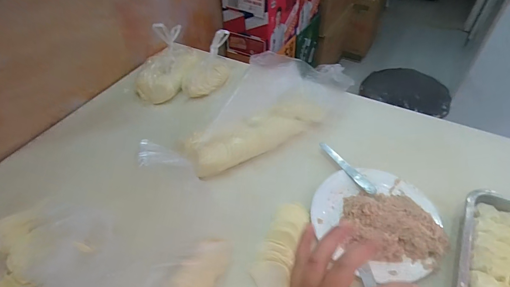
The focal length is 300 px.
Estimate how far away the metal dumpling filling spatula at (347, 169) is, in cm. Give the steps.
Edges: (321, 143), (375, 194)
Actual size ≈ 15.5 cm
Apparent size = √((375 − 321)² + (194 − 143)²) = 74 px
Distance from the camera = focal length × actual size / apparent size = 300 × 15.5 / 74 = 62.8 cm
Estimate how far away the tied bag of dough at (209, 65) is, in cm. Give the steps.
Edges: (229, 32), (185, 93)
Actual size ≈ 20.8 cm
Apparent size = √((229 − 185)² + (93 − 32)²) = 75 px
Distance from the camera = focal length × actual size / apparent size = 300 × 20.8 / 75 = 83.2 cm
